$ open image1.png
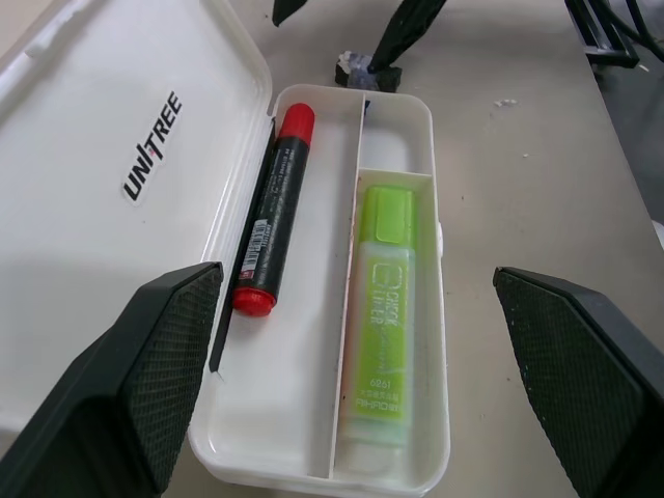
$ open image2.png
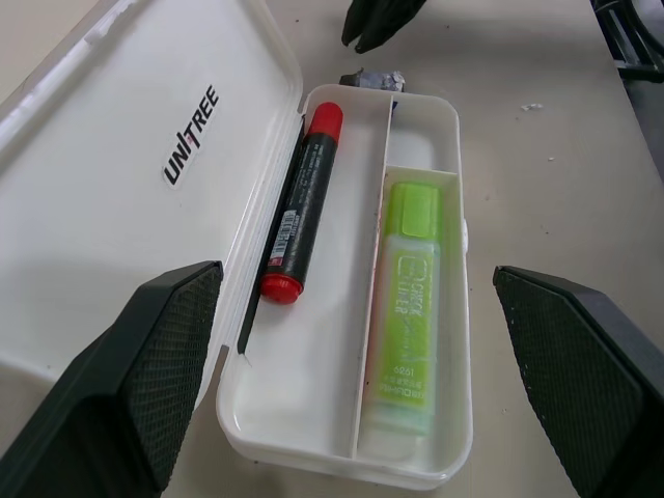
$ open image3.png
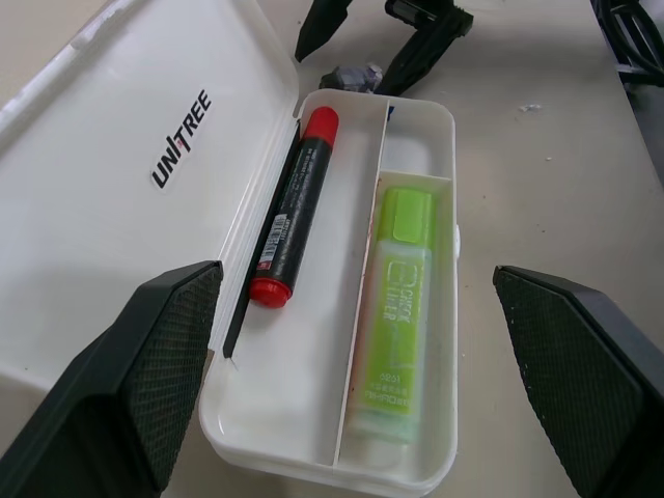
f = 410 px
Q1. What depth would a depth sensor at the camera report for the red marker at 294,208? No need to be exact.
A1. Around 182 mm

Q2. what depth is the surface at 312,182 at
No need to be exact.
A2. Around 193 mm

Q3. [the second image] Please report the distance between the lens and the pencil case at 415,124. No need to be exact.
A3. Around 234 mm

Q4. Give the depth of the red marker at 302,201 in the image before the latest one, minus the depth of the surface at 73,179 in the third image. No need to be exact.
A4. 63 mm

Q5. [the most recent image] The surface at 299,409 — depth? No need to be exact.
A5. Around 150 mm

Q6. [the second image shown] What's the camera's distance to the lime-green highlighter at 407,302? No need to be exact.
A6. Around 158 mm

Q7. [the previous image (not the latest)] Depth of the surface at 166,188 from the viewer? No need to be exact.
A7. Around 146 mm

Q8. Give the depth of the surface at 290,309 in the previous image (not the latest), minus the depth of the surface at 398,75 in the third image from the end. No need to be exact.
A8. -72 mm

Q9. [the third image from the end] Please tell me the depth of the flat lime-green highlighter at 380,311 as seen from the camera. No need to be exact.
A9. Around 155 mm

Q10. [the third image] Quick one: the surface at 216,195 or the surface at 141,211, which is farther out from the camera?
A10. The surface at 216,195

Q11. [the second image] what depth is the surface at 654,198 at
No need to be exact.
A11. Around 213 mm

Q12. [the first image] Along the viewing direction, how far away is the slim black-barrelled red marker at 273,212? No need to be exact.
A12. Around 177 mm

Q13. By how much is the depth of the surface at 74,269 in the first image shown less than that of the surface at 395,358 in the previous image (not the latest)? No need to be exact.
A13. 29 mm

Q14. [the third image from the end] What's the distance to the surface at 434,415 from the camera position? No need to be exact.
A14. Around 148 mm

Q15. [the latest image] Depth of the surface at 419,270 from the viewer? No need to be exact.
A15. Around 167 mm

